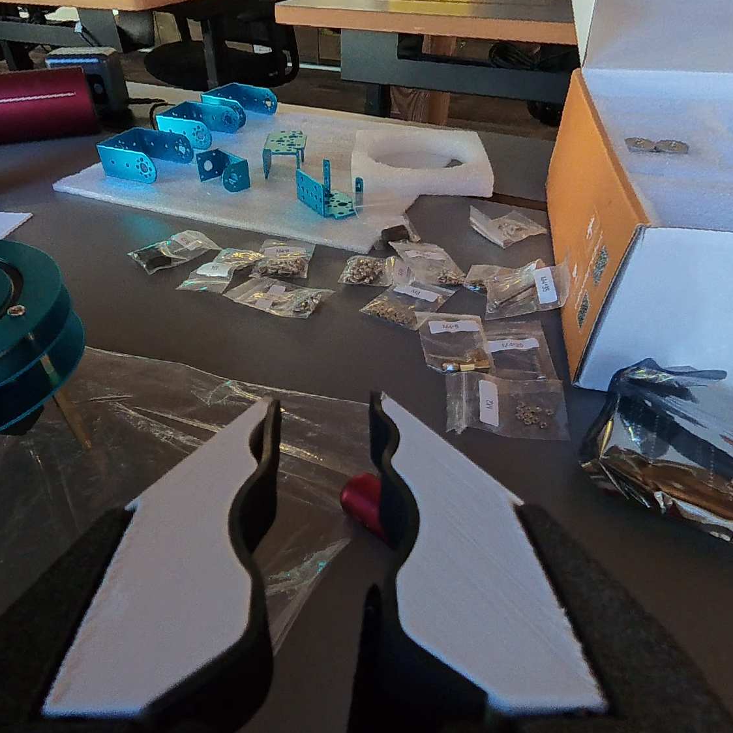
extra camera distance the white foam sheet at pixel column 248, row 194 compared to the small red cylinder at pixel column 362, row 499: 27.7 centimeters
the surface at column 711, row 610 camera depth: 18.9 centimeters
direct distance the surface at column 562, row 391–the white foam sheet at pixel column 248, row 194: 32.9 centimeters
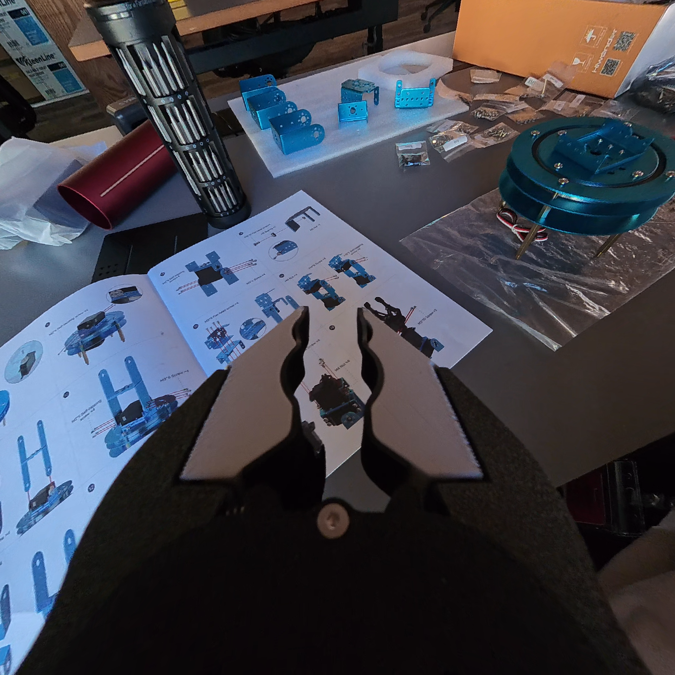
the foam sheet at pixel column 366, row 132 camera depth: 41.3 centimeters
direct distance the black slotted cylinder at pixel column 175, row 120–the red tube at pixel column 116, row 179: 15.0 centimeters
